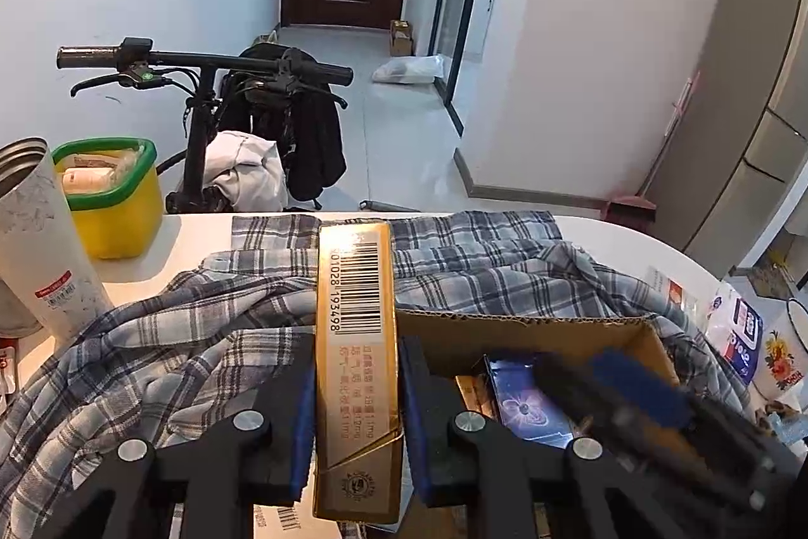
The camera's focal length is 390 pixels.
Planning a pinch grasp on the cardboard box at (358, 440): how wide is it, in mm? about 21 millimetres
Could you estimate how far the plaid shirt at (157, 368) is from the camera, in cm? about 24.8 centimetres
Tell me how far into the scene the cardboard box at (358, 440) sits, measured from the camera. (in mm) about 94 millimetres
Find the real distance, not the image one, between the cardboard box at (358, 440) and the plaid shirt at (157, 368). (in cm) about 21.6 centimetres
